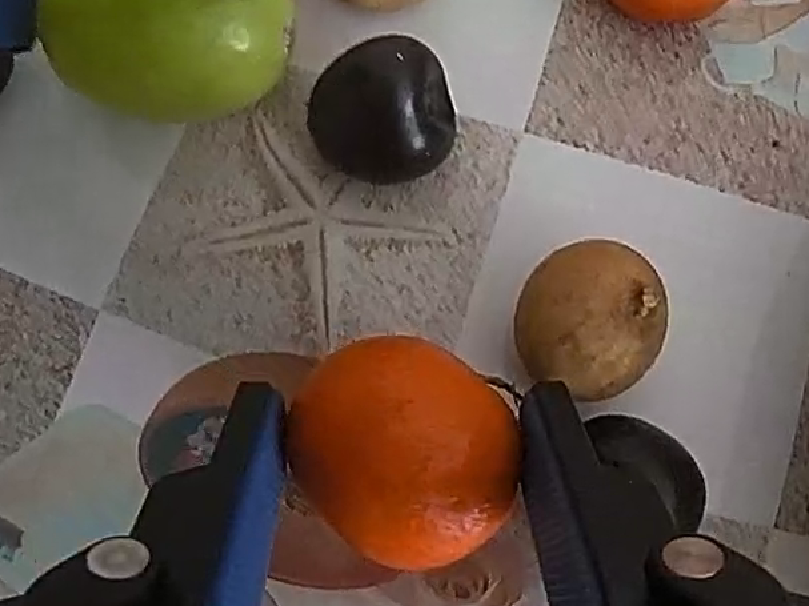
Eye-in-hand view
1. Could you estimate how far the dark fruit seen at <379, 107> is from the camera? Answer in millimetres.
146 mm
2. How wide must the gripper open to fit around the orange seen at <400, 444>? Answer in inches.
1.4 in
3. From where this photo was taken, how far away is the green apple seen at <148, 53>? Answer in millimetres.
138 mm
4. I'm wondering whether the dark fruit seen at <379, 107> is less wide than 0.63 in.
no
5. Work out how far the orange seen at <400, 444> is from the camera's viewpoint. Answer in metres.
0.107 m
